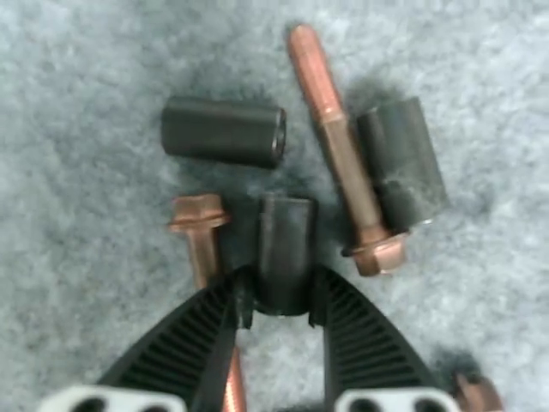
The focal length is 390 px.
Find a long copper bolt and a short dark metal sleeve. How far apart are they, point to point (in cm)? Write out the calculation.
Long copper bolt: pixel (378, 253), depth: about 10.4 cm
Short dark metal sleeve: pixel (232, 132), depth: about 10.6 cm
Difference in the image plane: about 5.1 cm
Depth difference = 10.6 - 10.4 = 0.2 cm
Distance = sqrt(difference in the image plane^2 + depth difference^2) = sqrt(5.1^2 + 0.2^2) = 5.1 cm
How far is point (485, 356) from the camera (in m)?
0.116
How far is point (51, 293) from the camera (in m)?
0.129
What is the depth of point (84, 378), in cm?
12.9
